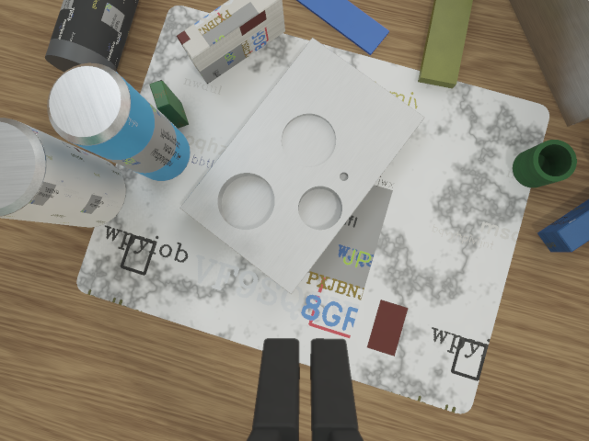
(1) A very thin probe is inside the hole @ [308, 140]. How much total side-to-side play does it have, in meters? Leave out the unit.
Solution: 0.05
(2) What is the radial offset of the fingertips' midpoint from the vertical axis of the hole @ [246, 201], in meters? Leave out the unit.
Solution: 0.09
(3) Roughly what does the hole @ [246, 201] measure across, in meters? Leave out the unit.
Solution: 0.05
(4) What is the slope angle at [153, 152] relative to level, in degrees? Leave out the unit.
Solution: 90
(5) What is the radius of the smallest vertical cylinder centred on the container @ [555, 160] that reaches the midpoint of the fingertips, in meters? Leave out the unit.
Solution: 0.23
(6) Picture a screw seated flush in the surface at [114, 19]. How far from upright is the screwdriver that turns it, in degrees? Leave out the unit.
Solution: 64
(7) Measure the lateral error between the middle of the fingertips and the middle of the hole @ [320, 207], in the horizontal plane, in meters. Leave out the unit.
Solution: 0.07
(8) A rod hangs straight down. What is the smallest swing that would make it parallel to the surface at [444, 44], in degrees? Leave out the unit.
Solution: 90
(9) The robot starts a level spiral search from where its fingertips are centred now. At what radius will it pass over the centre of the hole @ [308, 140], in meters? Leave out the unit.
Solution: 0.13
